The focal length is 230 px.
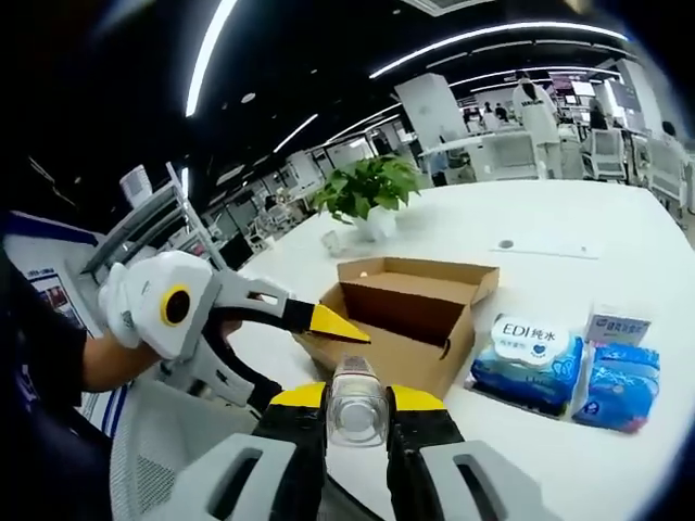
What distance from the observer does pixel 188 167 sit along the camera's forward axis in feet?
9.988

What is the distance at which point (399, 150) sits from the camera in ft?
16.747

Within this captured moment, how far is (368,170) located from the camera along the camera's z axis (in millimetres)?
684

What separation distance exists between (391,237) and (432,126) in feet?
16.550

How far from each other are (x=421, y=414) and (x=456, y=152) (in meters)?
4.738

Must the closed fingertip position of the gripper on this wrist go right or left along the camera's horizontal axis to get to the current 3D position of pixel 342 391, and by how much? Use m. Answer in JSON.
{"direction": "left", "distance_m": 0.019}

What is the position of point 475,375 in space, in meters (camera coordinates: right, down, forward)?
(0.155, 0.128, 0.259)

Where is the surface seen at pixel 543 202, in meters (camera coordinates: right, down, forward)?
(0.621, -0.257, 0.554)

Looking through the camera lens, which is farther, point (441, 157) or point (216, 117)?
point (441, 157)

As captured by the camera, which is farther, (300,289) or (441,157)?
(441,157)

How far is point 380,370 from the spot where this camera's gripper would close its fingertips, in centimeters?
25.7

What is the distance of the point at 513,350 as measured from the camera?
217 millimetres

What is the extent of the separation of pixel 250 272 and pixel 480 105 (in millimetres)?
6204

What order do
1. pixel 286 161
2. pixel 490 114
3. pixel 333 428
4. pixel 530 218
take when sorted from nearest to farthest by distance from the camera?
pixel 333 428, pixel 530 218, pixel 490 114, pixel 286 161

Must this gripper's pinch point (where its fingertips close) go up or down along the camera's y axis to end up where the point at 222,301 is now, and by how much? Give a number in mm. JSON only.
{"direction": "up", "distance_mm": 38}

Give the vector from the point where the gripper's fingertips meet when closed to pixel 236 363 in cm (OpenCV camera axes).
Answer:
(-10.6, 1.0, 2.3)

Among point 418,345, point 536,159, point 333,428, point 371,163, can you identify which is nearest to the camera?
point 333,428

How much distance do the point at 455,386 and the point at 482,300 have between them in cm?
18.3

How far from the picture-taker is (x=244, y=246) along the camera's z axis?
263.6 centimetres

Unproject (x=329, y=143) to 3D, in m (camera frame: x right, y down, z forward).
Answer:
(-0.762, -3.559, 5.263)

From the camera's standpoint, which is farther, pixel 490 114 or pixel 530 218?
pixel 490 114

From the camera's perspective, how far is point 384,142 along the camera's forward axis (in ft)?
16.711

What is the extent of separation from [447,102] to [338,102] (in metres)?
2.529

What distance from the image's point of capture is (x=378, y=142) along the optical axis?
16.826 ft

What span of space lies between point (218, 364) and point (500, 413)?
31.3 centimetres

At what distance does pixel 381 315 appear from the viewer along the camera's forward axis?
0.439 metres

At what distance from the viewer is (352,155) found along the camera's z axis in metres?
5.377
